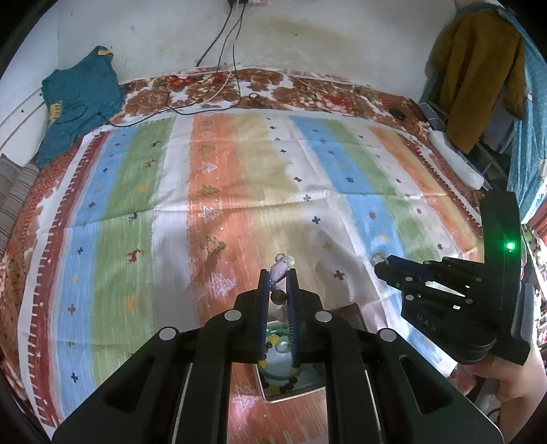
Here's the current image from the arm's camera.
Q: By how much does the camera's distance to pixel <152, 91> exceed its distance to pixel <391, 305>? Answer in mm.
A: 301
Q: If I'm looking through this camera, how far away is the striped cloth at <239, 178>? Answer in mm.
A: 427
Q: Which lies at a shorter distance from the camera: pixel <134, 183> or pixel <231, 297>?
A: pixel <231, 297>
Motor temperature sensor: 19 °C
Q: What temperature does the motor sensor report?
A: The motor sensor reports a temperature of 19 °C.
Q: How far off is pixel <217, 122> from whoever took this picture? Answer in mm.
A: 545
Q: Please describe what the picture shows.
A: A black gripper is positioned above a container of small items on a bed covered with a striped, star-patterned cloth, while a hand at the right holds another black device with a green light.
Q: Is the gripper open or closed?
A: Closed, or nearly so
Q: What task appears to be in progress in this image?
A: Handling small items over a container
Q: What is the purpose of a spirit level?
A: A spirit level is used to check whether a surface is horizontal or vertical.
